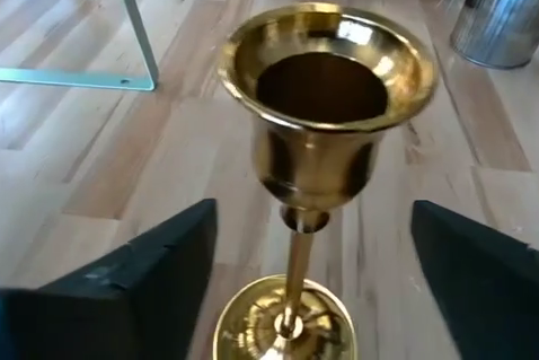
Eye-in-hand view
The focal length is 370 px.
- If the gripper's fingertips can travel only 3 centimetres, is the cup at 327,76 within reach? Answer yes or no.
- No
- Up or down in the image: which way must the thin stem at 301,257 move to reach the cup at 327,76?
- Up
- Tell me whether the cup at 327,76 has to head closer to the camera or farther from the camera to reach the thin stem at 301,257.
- Farther
